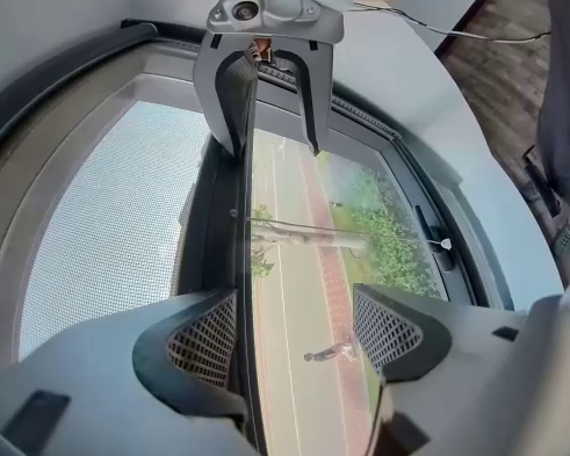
Operator: Between the spot at (397, 292) and the spot at (427, 210), what's closest to the camera?
Robot: The spot at (397, 292)
Operator: At what distance from the camera does the spot at (195, 77) appear?
Robot: Around 10 cm
Operator: What's the camera's distance to the spot at (233, 101)?
Robot: Around 12 cm
Operator: Along the viewing direction, how far away is the spot at (206, 247)?
Robot: Around 12 cm
Operator: How far off is the spot at (228, 326) from the spot at (233, 101)?
Robot: Around 17 cm
